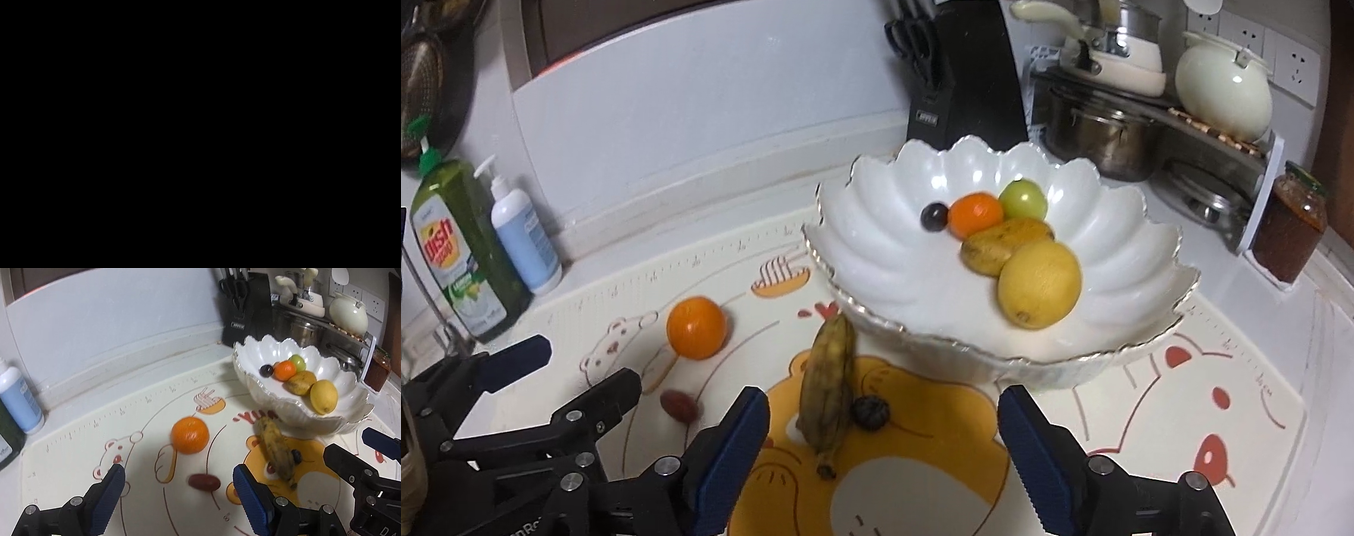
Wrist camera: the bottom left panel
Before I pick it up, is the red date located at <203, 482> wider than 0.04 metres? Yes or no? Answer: No
